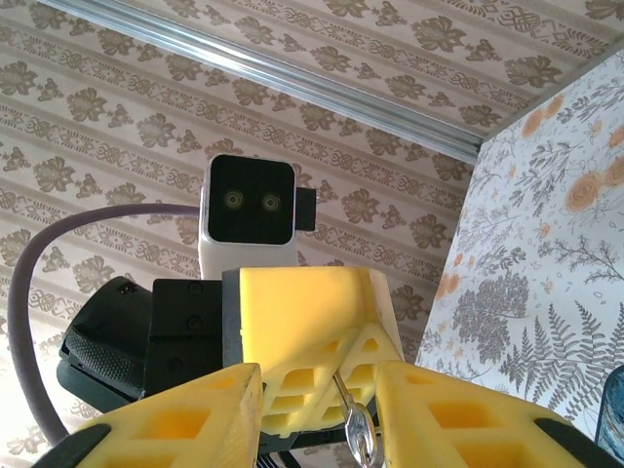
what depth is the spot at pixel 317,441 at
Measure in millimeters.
It's roughly 144 mm from the lens.
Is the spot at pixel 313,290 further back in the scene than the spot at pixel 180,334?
Nope
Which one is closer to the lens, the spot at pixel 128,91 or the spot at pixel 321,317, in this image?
The spot at pixel 321,317 is the nearer one.
